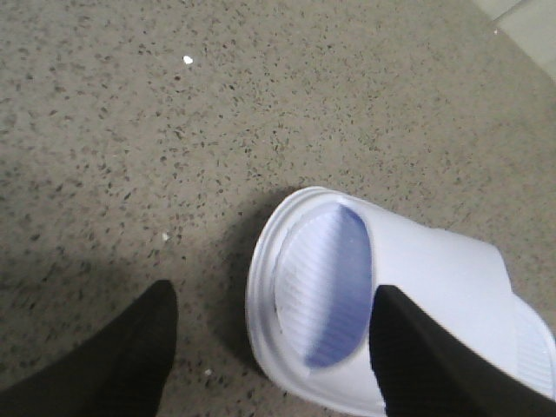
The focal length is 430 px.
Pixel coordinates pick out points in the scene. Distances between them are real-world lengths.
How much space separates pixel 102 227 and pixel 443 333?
12.6 centimetres

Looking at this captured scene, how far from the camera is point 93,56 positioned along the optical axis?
18.1 centimetres

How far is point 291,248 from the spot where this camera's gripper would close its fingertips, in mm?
66

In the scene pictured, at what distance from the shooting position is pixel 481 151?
0.355m

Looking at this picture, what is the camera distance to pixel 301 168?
0.231m

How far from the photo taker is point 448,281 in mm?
194

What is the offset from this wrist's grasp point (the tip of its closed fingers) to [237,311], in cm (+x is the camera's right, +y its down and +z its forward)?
(-1.7, 1.9, 6.9)

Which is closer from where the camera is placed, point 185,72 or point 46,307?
point 46,307

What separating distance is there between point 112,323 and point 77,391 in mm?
23

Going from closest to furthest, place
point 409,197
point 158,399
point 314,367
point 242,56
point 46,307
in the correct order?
1. point 158,399
2. point 46,307
3. point 314,367
4. point 242,56
5. point 409,197

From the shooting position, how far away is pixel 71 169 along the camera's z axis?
16.2 cm

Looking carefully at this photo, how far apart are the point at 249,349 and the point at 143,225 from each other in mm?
69

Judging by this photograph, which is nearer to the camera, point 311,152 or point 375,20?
point 311,152

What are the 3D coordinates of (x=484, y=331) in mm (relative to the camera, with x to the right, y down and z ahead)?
(92, 63, 193)

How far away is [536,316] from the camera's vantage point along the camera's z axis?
0.837 feet

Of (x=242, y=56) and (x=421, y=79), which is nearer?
(x=242, y=56)

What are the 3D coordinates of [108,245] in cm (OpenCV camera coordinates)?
(-6.4, 2.0, 16.2)

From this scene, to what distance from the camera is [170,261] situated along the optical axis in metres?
0.174

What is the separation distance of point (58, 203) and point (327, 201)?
0.361 ft

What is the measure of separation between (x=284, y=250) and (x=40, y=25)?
133 millimetres

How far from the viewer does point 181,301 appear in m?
0.172

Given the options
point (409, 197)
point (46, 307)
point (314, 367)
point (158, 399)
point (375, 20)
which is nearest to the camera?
point (158, 399)

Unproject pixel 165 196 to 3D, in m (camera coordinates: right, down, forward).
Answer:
(-0.048, 0.002, 0.181)

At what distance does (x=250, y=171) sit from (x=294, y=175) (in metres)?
0.028

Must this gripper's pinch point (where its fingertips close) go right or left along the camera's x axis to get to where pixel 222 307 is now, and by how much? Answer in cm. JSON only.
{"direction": "left", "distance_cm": 2.3}

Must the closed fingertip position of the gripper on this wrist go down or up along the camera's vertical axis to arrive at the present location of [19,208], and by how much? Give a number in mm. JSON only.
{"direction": "up", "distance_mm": 27}

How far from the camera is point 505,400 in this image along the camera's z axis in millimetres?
67
